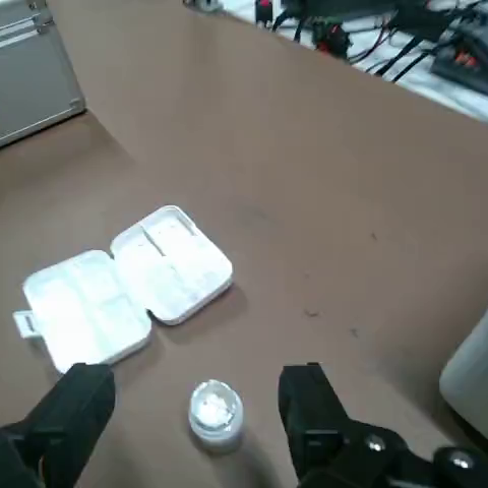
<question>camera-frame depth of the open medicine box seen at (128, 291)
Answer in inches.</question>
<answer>12.9 inches, roughly.</answer>
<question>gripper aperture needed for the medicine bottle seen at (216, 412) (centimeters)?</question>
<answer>Best guess: 3.2 centimeters.</answer>
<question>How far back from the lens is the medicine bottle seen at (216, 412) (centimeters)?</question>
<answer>About 22.7 centimeters from the camera.</answer>
